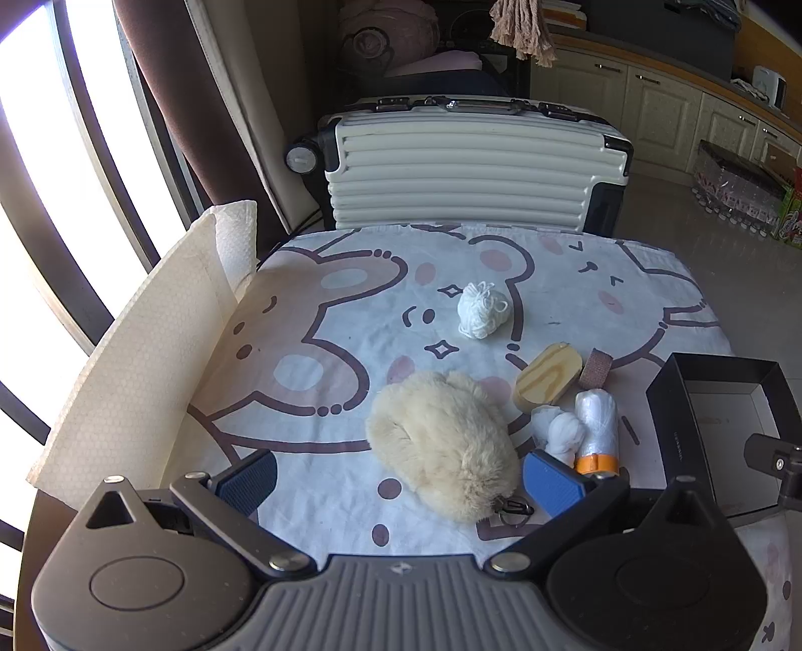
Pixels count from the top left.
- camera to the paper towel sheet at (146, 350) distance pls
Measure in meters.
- ~0.328 meters
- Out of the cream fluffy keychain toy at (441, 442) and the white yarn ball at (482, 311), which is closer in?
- The cream fluffy keychain toy
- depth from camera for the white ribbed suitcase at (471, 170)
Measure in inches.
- ~19.4 inches
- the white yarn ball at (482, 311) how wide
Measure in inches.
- ~2.6 inches
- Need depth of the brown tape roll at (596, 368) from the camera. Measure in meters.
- ~0.340 meters
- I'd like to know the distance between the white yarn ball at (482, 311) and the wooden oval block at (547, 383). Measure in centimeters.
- ~10.5 centimeters
